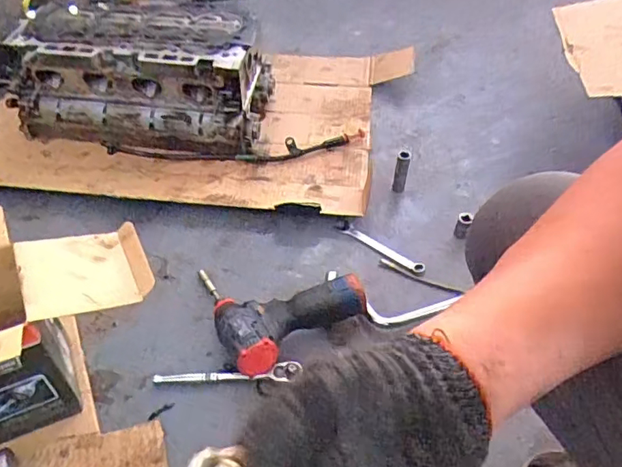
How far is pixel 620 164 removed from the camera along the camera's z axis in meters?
0.33

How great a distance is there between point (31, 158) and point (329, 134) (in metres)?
0.58

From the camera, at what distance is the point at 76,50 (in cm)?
94.0

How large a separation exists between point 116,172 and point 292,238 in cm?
35.5

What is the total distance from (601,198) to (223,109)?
75.5 cm

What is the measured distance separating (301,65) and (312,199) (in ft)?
1.32

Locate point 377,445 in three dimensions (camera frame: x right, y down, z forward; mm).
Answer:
(28, 88, 221)

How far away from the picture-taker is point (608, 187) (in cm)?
32.0

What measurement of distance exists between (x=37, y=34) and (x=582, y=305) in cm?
102.7

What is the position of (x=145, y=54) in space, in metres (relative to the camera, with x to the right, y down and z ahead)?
(-0.289, -0.312, 0.919)

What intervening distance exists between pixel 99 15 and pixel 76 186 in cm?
34.9

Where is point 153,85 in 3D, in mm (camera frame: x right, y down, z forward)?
(-286, -269, 955)

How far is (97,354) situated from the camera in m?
0.73

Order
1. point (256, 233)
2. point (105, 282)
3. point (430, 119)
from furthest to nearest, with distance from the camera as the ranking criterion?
point (430, 119)
point (256, 233)
point (105, 282)

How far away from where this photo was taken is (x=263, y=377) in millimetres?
692

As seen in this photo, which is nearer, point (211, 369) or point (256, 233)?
point (211, 369)

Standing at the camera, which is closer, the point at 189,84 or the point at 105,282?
the point at 105,282

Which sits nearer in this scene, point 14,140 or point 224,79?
point 224,79

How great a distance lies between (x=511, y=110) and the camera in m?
1.16

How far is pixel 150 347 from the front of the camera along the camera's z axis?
74.3 cm

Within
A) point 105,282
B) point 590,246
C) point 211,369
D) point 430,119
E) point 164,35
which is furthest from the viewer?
point 430,119

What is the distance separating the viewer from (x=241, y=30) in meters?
0.97

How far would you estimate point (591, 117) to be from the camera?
109.3 cm
